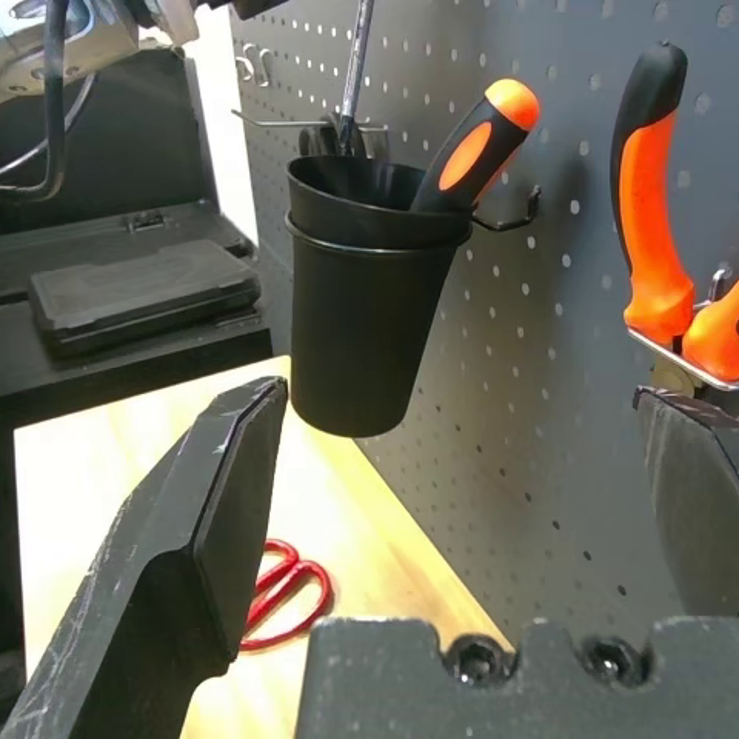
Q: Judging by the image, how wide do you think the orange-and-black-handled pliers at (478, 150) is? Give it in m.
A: about 0.02 m
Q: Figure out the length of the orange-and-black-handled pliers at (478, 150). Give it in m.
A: about 0.06 m
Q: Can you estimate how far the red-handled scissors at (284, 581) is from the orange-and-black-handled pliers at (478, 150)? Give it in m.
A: about 0.35 m
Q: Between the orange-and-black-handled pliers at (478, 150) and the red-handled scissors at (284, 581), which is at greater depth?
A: the red-handled scissors
